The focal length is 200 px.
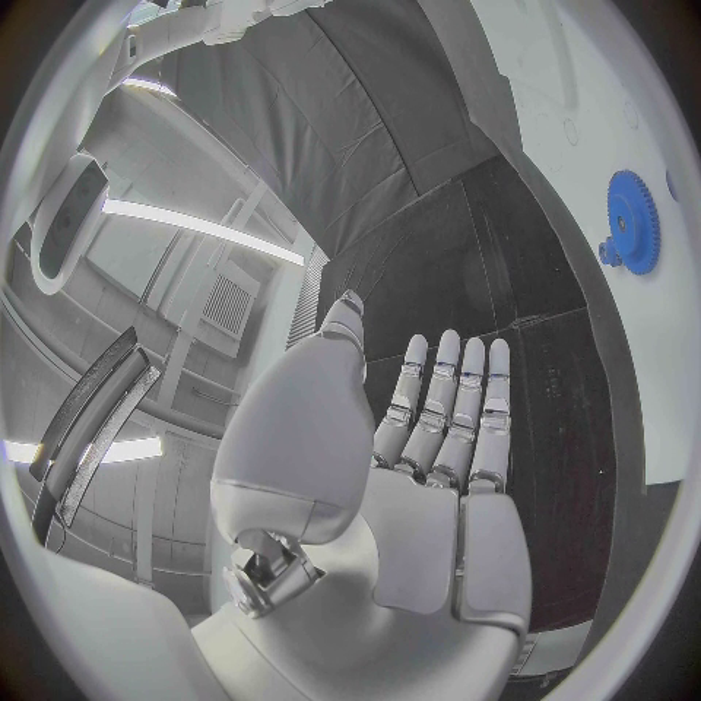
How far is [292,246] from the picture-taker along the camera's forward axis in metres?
2.308

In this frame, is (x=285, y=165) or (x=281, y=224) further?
(x=281, y=224)

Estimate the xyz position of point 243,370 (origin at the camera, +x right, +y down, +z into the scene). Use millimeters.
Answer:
(-1076, 147, 1780)

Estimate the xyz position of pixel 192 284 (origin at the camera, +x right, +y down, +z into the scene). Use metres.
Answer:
(-1.499, -0.500, 1.464)

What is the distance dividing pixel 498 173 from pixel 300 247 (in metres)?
1.978

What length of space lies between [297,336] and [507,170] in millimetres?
1405

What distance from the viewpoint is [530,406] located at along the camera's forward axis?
43.5cm

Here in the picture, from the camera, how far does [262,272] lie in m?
2.164

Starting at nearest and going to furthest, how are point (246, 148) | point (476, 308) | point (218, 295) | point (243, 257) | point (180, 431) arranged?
1. point (476, 308)
2. point (246, 148)
3. point (180, 431)
4. point (218, 295)
5. point (243, 257)

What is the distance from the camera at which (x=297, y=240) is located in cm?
226.7

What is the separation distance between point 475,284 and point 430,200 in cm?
44.0

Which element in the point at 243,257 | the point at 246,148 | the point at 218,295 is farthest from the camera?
the point at 243,257

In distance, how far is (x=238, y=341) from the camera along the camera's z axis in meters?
1.676

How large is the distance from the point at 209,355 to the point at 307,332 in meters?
1.155

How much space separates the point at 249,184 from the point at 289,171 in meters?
1.609

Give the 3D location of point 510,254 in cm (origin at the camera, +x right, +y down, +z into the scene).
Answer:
(54.3, -26.9, 54.1)

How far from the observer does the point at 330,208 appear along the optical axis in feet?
3.436

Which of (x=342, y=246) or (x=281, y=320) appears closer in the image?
(x=342, y=246)

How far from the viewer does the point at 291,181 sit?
939 millimetres

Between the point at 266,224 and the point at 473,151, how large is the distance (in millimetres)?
2299

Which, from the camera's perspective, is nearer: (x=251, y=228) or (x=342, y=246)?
(x=342, y=246)

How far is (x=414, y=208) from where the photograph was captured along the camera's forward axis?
873mm

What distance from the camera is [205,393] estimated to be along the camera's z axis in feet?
5.044
